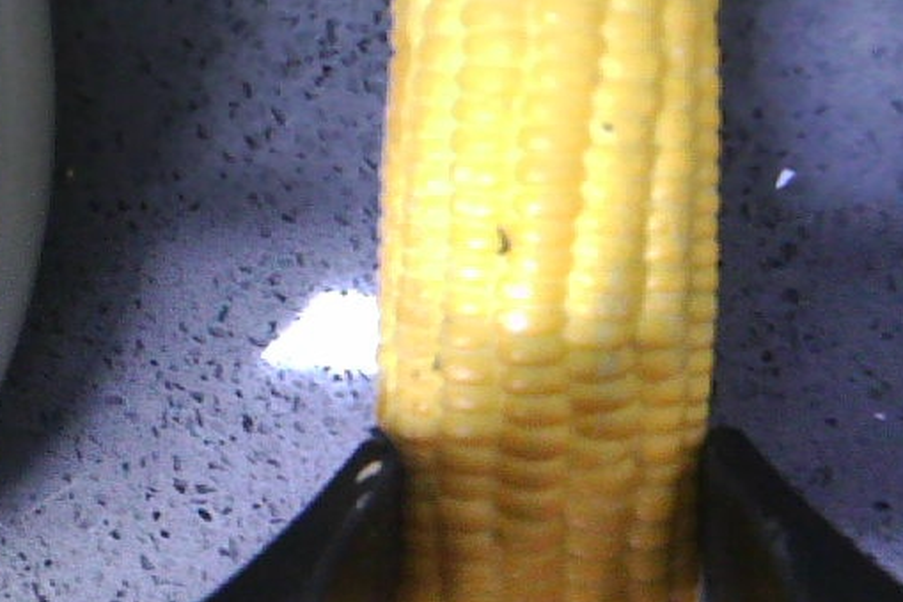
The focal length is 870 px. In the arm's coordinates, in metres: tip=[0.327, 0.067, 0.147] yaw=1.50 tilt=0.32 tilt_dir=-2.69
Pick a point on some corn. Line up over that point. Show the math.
Corn: at (547, 272)
Spot straight below the gripper: (553, 497)
Gap right in the image ≈ 0.003 m
Gap up in the image ≈ 0.032 m
Image right, in the arm's axes = (cos(yaw), sin(yaw)) = (cos(1.50), sin(1.50)) = (0.071, 0.997)
Image up, in the arm's axes = (-sin(yaw), cos(yaw)) = (-0.997, 0.071)
Move = gap right × image right + gap up × image up = 0.003 × (0.071, 0.997) + 0.032 × (-0.997, 0.071) = (-0.032, 0.005) m
Target = tip + move = (0.327, 0.067) + (-0.032, 0.005) = (0.295, 0.072) m
Length of the move = √((-0.032)² + 0.005²) = 0.032 m
Lined up already (within 0.02 m)? 0.032 ≥ 0.02, so no
